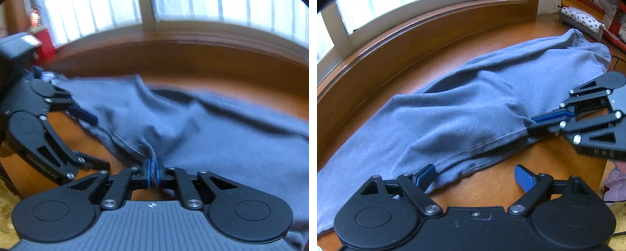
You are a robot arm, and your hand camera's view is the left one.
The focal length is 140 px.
How far back from the lens is the spot at (79, 54)? (in m) -> 0.402
Give the depth of the spot at (195, 229) relative to the camera. (in m) -> 0.044
The spot at (142, 184) — depth? (in m) -> 0.090
Is it the spot at (42, 44) or the spot at (193, 247) that's closer to the camera? -> spot at (193, 247)
Let me know whether the spot at (62, 206) is farther from the camera than 0.12 m. Return a boolean. -> False
